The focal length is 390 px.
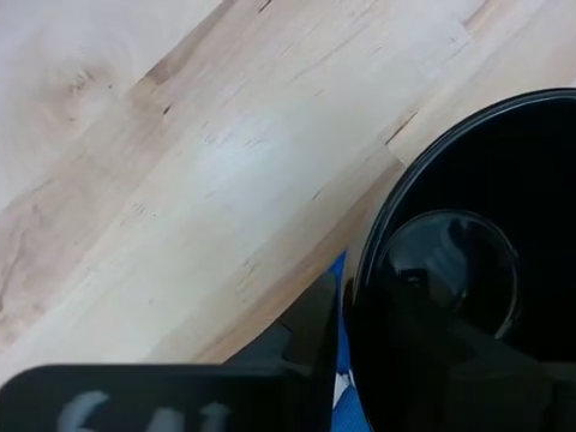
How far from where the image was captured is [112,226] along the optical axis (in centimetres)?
17.8

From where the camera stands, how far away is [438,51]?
0.567 ft

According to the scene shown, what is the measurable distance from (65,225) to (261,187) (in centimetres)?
8.8

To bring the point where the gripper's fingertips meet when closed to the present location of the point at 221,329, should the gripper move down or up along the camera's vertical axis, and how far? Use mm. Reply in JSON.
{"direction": "down", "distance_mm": 31}

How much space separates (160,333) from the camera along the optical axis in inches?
7.04

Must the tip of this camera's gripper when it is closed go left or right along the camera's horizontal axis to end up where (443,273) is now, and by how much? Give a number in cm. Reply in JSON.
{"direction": "right", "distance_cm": 5.1}

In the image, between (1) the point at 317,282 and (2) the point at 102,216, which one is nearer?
(1) the point at 317,282

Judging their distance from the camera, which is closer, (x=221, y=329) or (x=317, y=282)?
(x=317, y=282)

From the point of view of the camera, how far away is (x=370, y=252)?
0.299 ft

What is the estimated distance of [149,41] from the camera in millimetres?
175

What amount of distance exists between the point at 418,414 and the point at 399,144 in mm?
129

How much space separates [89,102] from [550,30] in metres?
0.21

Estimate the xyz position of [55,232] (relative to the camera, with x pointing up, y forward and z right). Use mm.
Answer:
(-7, 178, -102)

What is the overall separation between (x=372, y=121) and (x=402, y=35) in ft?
0.14

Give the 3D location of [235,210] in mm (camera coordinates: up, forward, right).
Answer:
(2, 177, -23)

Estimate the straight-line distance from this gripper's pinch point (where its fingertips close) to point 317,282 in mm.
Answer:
16

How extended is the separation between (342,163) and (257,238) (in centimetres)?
5.1

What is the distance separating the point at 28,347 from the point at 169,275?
0.07 m

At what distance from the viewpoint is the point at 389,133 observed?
0.17m

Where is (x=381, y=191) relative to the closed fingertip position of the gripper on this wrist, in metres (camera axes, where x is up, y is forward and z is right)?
(0.031, 0.066, 0.024)

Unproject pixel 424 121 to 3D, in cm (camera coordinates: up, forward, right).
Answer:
(4.3, 17.4, 6.2)

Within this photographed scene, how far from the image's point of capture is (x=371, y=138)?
17.4 centimetres

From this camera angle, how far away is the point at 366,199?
6.89 inches

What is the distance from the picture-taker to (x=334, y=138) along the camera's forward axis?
0.17 metres
